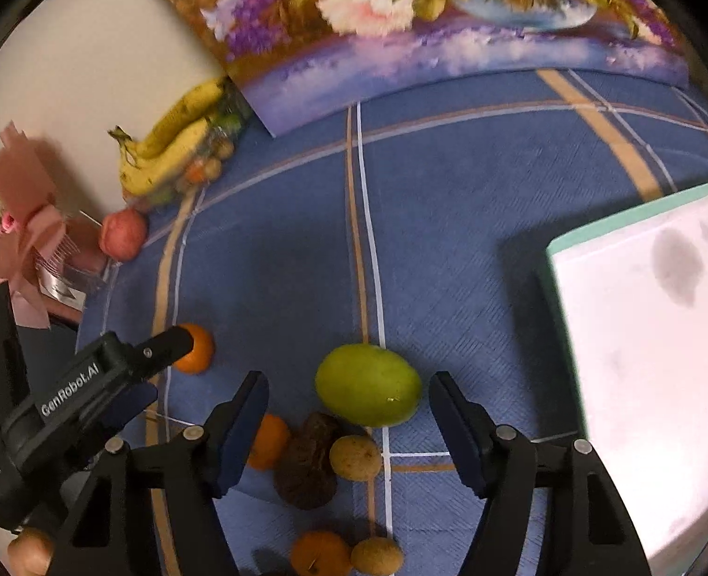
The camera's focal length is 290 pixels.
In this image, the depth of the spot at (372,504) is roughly 4.9in.
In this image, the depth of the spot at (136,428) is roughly 8.6in.
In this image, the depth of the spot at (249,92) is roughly 9.1in.
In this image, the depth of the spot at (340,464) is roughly 4.8in.
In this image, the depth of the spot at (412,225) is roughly 6.8in.
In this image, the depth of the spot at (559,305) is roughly 3.9in.
